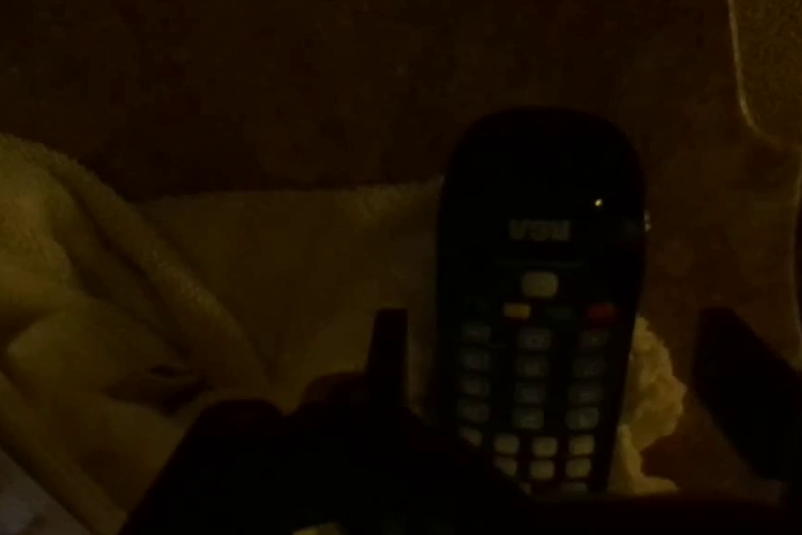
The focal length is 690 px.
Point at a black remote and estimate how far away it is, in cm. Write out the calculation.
Pixel: (541, 195)
Opposite edges: (437, 292), (637, 308)
Apparent size = √((637 - 437)² + (308 - 292)²) = 201 px
Actual size ≈ 4.8 cm
Depth = focal length · actual size / apparent size = 690 · 4.8 / 201 = 16.5 cm
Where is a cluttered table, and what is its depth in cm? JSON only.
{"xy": [275, 45], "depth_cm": 18.5}
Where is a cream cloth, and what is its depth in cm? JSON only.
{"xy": [98, 286], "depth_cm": 19.5}
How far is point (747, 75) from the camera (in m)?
0.68
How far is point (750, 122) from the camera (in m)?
0.18
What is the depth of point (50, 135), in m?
0.20
